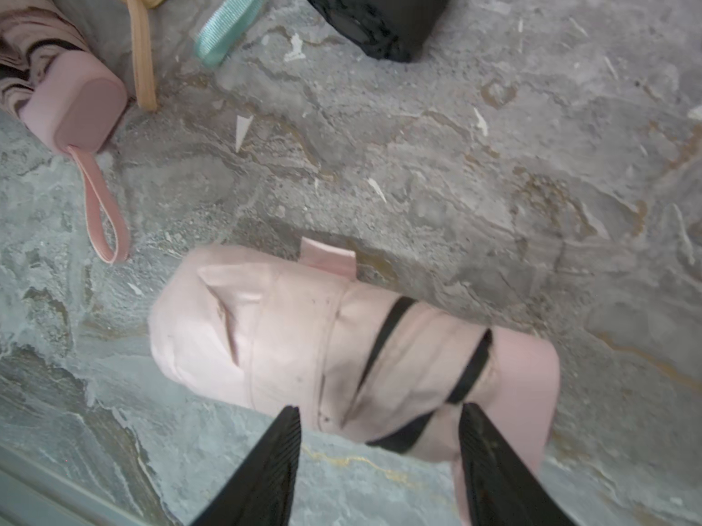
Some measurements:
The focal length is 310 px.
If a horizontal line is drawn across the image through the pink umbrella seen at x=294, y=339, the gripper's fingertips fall below it.
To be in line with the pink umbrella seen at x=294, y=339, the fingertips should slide 1.3 in to the left.
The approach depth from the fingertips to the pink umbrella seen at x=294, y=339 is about 0.9 in.
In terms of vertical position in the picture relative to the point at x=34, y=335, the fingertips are further down.
